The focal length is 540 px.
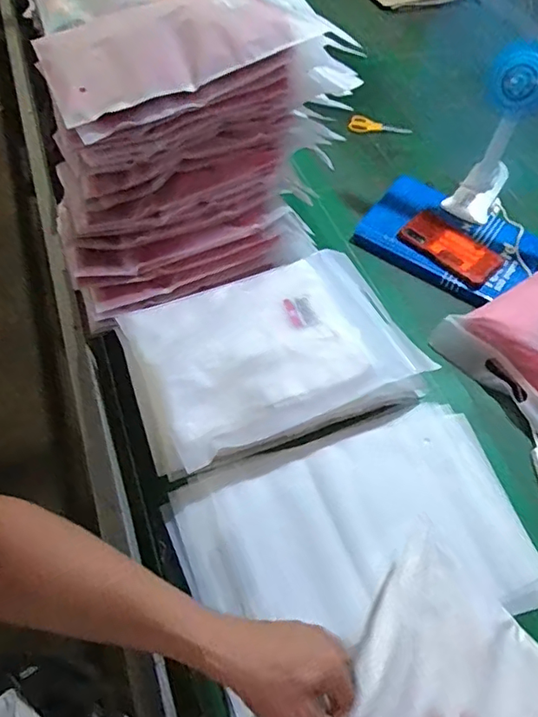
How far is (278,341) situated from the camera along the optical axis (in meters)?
0.702

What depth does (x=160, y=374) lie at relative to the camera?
26.14 inches

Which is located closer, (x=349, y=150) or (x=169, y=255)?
(x=169, y=255)

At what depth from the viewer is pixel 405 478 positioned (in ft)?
2.199

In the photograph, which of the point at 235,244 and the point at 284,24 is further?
the point at 235,244

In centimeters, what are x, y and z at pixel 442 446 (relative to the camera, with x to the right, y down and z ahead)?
(22.8, 11.5, 70.7)

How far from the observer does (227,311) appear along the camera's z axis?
2.356 feet

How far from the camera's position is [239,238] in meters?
0.761

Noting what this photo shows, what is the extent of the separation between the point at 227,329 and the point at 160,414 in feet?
0.467

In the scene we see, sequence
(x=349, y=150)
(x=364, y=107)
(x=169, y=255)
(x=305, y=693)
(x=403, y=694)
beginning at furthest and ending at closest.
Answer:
(x=364, y=107) → (x=349, y=150) → (x=169, y=255) → (x=403, y=694) → (x=305, y=693)

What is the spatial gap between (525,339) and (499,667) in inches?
15.79

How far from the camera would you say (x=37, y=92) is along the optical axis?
1.077 metres

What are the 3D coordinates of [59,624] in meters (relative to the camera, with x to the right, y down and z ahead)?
(-0.161, 0.205, 0.413)

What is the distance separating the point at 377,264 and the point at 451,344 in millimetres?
196

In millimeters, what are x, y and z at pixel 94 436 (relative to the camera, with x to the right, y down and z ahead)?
(-255, 114, 788)

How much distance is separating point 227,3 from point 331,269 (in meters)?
0.355

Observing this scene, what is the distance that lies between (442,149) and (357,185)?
22.4 centimetres

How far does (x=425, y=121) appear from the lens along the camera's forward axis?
1.214 meters

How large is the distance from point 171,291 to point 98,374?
0.526 ft

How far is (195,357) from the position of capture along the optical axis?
2.224ft

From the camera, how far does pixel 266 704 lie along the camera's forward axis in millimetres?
392

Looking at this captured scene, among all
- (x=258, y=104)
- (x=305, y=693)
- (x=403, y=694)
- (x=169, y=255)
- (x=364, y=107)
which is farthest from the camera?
(x=364, y=107)
